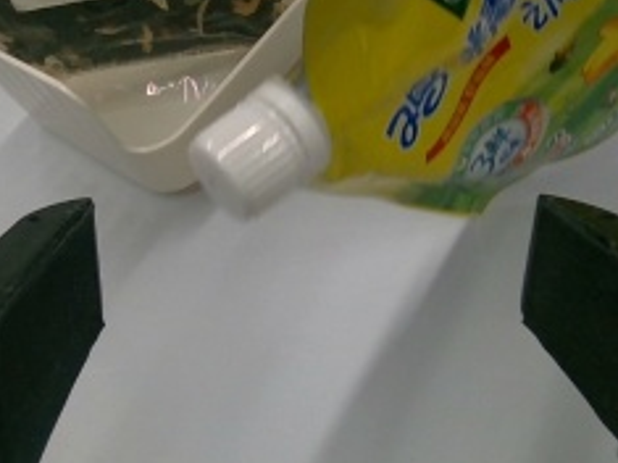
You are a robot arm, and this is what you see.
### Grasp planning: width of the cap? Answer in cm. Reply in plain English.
My estimate is 2.4 cm.

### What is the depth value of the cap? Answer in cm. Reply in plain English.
About 10.2 cm.

